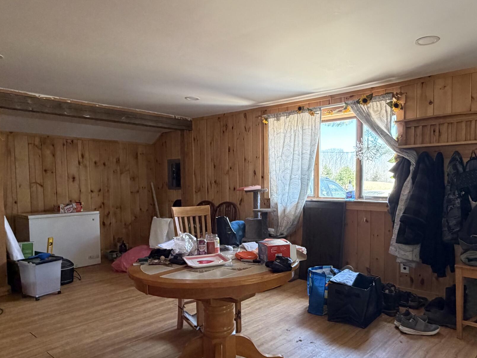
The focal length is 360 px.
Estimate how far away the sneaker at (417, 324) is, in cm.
297.9
